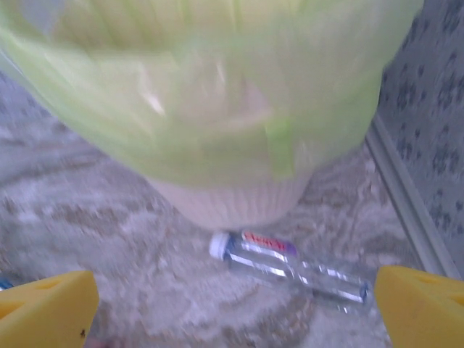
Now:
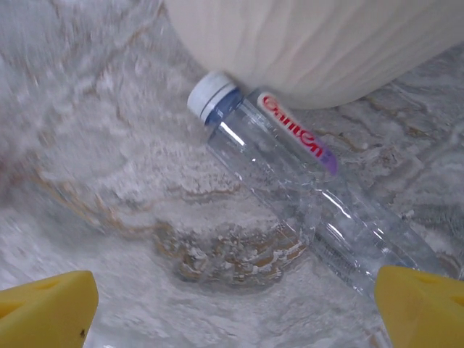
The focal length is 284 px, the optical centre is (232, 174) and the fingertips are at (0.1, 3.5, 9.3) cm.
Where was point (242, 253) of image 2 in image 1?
[278, 323]
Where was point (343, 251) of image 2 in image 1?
[334, 294]
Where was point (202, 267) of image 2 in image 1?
[260, 344]
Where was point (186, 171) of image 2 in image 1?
[225, 290]
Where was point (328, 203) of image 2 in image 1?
[310, 270]
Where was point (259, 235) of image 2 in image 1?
[283, 307]
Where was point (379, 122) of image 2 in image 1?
[316, 209]
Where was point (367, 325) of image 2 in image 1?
[377, 333]
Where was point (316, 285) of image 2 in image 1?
[332, 323]
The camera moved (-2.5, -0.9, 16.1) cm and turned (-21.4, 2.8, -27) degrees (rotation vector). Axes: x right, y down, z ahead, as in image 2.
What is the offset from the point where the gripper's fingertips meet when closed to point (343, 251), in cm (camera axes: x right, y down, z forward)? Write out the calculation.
In image 1: (334, 294)
Lens distortion: small
Corrected for the turn = (334, 294) rotated by (21.4, -2.8, 27) degrees = (275, 210)
Parallax in x = 275 − 343 = -68 px
Pixels from centre = 275 − 232 = 43 px
Depth = (focal length × move right − pixels from centre × move ahead) ÷ parallax = (284 × (-2.5) − 43 × 16.1) ÷ (-68) = (-710 − 692.3) ÷ (-68) = -1402.3 ÷ (-68) = 20.6 cm
Right of the camera = (x − centre x) × depth ÷ focal length = (343 − 232) × 20.6 ÷ 284 = 8.1 cm
Down from the camera = (y − centre y) × depth ÷ focal length = (251 − 174) × 20.6 ÷ 284 = 5.6 cm
From the fingertips = (right, down, depth) − fingertips = (8.1, 5.6, 20.6) − (0.1, 3.5, 9.3) = (8.0, 2.1, 11.3) cm
Would the fingertips close on that exact spot? no
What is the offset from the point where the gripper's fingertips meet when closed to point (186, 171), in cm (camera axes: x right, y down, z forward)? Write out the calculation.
In image 1: (225, 290)
Lens distortion: small
Corrected for the turn = (225, 290) rotated by (21.4, -2.8, 27) degrees = (187, 164)
Parallax in y = 164 − 171 = -7 px, too small to triangulate
Depth ≈ 20.9 cm
Right of the camera = (x − centre x) × depth ÷ focal length = (186 − 232) × 20.9 ÷ 284 = -3.4 cm
Down from the camera = (y − centre y) × depth ÷ focal length = (171 − 174) × 20.9 ÷ 284 = -0.2 cm
From the fingertips = (right, down, depth) − fingertips = (-3.4, -0.2, 20.9) − (0.1, 3.5, 9.3) = (-3.5, -3.7, 11.6) cm
Would the fingertips close on that exact spot? no
